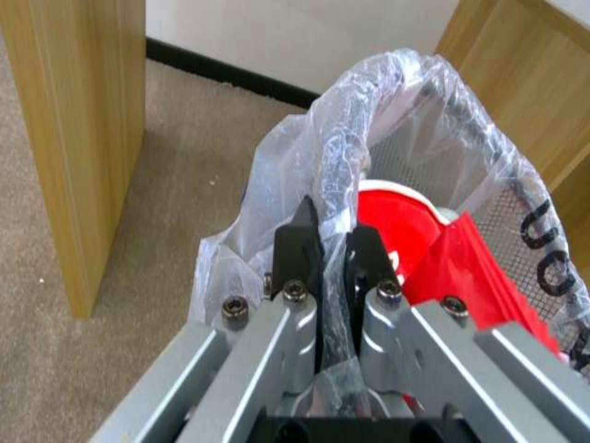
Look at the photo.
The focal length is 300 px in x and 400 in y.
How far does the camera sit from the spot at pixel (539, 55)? 474 mm
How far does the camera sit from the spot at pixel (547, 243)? 201 mm
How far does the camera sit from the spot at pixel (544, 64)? 465 mm
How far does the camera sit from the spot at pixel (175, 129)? 741 mm
